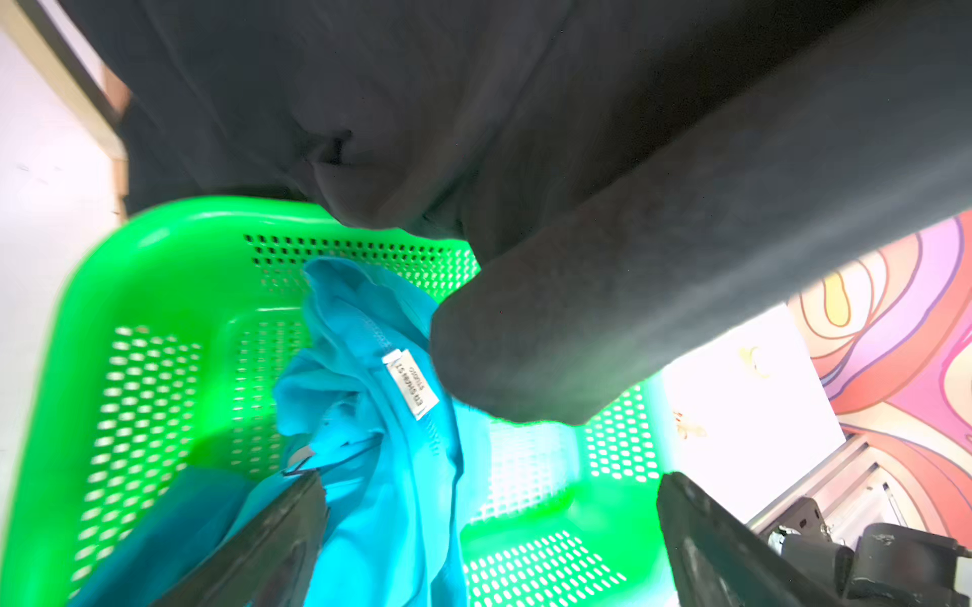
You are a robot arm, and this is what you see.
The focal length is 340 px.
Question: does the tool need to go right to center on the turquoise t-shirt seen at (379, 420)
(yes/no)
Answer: no

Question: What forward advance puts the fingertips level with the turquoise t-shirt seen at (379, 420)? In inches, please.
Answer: approx. 3.0 in

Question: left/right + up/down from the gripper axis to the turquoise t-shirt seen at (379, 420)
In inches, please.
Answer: 2.4 in left, 2.1 in down

